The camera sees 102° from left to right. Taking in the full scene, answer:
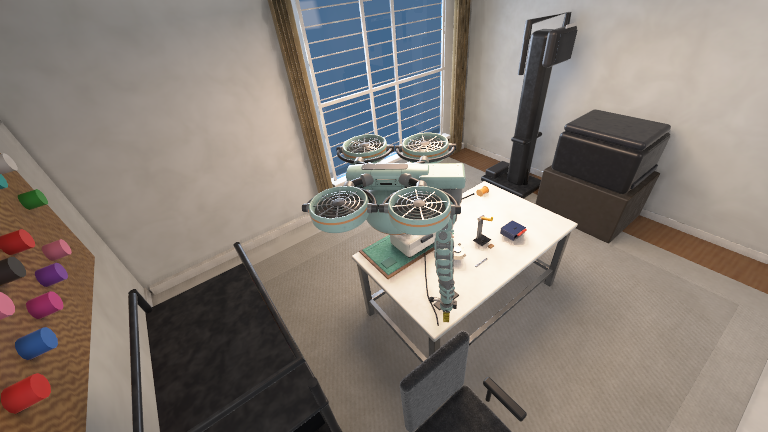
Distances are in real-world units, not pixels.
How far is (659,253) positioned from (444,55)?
337.6 cm

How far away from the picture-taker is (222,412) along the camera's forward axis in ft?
3.08

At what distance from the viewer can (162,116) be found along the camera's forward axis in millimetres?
2695

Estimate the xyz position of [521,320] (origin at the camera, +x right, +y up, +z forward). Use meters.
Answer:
(1.162, -0.883, 2.645)

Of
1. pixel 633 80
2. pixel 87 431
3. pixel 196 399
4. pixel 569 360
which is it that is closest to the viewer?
pixel 196 399

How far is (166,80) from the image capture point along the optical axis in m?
2.60

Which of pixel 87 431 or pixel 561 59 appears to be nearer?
pixel 87 431

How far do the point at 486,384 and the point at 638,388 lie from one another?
1336 mm

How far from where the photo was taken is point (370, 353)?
8.322 feet

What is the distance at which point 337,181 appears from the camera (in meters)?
4.04

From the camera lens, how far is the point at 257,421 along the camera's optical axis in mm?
1088

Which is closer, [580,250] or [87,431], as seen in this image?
[87,431]

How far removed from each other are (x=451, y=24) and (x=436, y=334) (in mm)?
3940

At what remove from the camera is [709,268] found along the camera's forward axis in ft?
9.49

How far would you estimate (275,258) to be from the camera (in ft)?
11.63

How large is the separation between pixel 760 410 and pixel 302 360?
9.677 ft

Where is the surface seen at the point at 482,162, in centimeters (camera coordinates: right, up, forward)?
(152.4, 82.8, 484.1)

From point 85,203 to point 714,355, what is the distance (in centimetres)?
507.4

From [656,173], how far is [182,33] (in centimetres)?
461.0

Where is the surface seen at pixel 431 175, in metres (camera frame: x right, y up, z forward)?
(0.206, 0.176, 1.358)

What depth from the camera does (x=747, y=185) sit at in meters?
2.76

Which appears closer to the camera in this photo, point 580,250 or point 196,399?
point 196,399

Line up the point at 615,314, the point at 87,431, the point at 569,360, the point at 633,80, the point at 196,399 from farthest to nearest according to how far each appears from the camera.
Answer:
the point at 633,80 > the point at 615,314 > the point at 569,360 > the point at 87,431 > the point at 196,399
